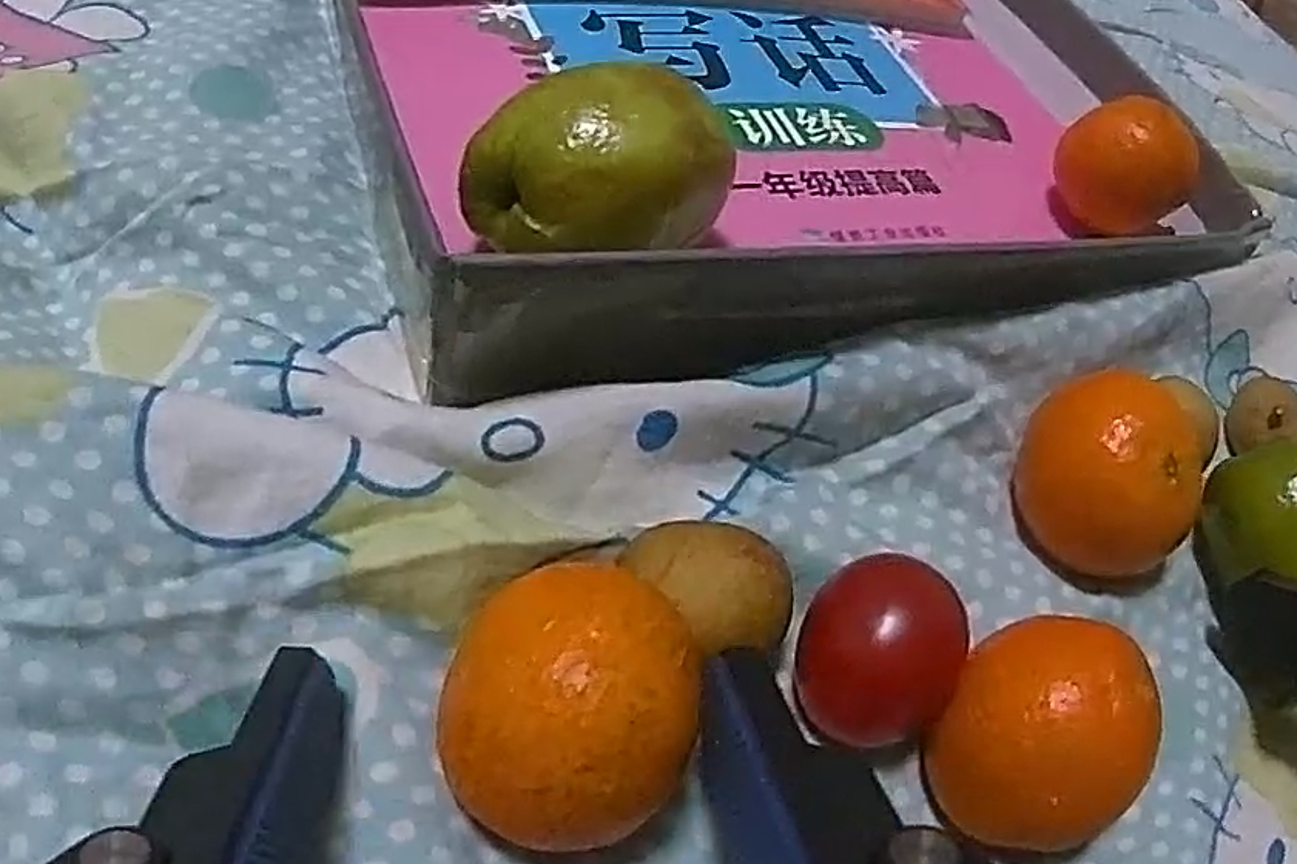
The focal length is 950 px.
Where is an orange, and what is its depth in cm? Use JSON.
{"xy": [1125, 165], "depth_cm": 19.5}
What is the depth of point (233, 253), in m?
0.17
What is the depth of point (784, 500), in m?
0.16
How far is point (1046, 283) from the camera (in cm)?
17.2
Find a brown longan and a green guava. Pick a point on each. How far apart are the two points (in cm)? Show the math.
Brown longan: pixel (713, 582), depth ≈ 13.2 cm
Green guava: pixel (597, 158), depth ≈ 15.0 cm
Offset in the image plane ≈ 6.8 cm
Depth offset = 15.0 - 13.2 = 1.8 cm
Distance = √(offset in the image plane² + depth offset²) = √(6.8² + 1.8²) = 7.0 cm
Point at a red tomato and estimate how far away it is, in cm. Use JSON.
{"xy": [882, 647], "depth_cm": 12.7}
